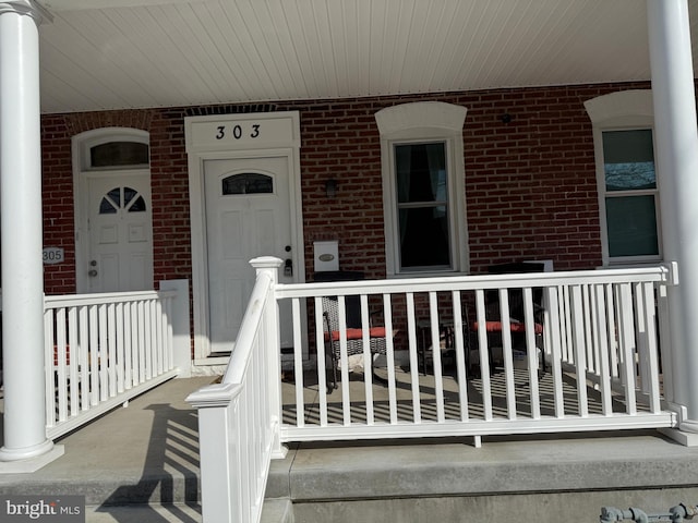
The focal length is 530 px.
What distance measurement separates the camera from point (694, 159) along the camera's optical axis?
9.00 feet

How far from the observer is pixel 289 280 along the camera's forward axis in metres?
5.16

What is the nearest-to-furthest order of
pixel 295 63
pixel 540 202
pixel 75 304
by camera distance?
pixel 75 304 → pixel 295 63 → pixel 540 202

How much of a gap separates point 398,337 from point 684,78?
3.17 meters

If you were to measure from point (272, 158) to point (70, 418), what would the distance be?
9.69ft

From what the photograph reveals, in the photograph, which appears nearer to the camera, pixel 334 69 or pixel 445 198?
pixel 334 69

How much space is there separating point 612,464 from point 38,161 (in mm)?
3367

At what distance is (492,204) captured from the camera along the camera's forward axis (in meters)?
5.09

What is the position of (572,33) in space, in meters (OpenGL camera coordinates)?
(1.67, 1.72, -3.95)

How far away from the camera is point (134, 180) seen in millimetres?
5406

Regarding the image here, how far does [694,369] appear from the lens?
8.89ft

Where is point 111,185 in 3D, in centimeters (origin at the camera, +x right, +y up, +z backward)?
(-243, 78, -540)

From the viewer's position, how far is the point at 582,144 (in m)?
5.09

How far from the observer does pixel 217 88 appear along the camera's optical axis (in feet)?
15.7

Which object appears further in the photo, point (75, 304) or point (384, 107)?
point (384, 107)

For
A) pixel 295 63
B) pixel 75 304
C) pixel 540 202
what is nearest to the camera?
pixel 75 304

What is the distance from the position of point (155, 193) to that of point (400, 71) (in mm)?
2625

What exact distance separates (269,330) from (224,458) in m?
1.15

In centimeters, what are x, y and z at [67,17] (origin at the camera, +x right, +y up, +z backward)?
(-186, 161, -347)

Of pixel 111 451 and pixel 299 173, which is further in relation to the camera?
pixel 299 173

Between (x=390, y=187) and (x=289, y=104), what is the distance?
1289mm

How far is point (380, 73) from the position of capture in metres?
4.59

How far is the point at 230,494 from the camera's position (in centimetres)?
172
